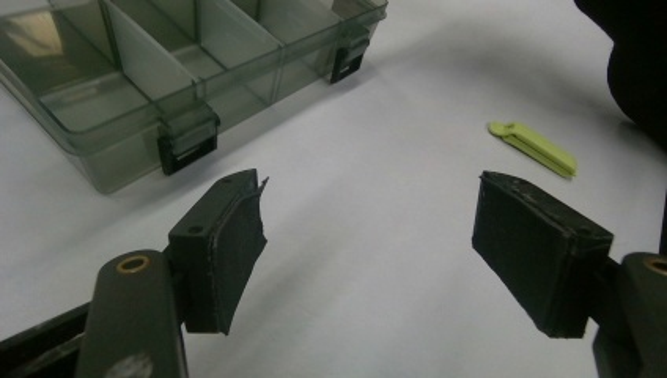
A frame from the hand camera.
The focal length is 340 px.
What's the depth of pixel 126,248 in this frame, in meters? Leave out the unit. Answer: 0.136
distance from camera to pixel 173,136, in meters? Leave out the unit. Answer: 0.135
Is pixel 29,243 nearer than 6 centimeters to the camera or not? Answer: No.
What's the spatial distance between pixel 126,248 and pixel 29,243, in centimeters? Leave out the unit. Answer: 3.3
